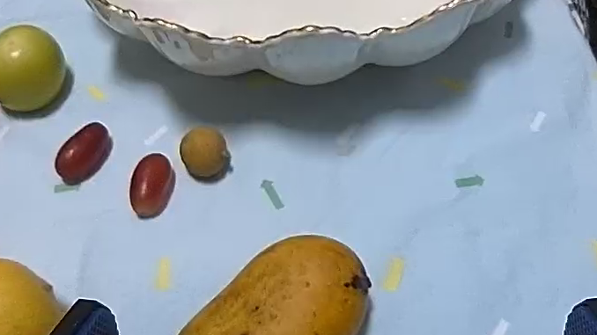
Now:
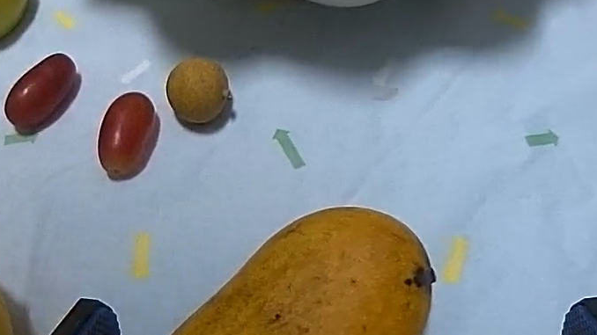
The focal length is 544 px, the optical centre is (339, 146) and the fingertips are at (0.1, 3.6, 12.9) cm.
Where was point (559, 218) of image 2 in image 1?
[480, 242]
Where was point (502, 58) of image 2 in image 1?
[442, 116]
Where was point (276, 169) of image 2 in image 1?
[263, 209]
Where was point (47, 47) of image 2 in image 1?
[84, 115]
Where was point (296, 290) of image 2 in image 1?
[269, 289]
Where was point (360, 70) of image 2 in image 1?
[329, 132]
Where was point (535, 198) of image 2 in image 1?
[461, 227]
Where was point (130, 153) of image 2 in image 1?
[154, 199]
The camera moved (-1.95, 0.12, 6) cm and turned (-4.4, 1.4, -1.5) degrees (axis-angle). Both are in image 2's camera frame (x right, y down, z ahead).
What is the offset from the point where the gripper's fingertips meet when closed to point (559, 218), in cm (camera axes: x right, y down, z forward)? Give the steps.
Match in image 1: (480, 242)
Lens distortion: too large to triangulate
Estimated depth ≈ 17.0 cm
Right of the camera ≈ 7.3 cm
Down from the camera ≈ 2.4 cm
Offset = (right, down, depth) − fingertips = (7.3, 2.4, 17.0) − (0.1, 3.6, 12.9) = (7.2, -1.2, 4.1) cm
Between the fingers? no
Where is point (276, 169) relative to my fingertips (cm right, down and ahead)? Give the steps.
Match in image 1: (263, 209)
Lens distortion: too large to triangulate
Estimated depth ≈ 17.7 cm
Right of the camera = (x − centre x) × depth ÷ focal length = (276 − 339) × 17.7 ÷ 544 = -2.0 cm
Down from the camera = (y − centre y) × depth ÷ focal length = (169 − 146) × 17.7 ÷ 544 = 0.7 cm
Offset = (right, down, depth) − fingertips = (-2.0, 0.7, 17.7) − (0.1, 3.6, 12.9) = (-2.1, -2.9, 4.8) cm
Between the fingers? no
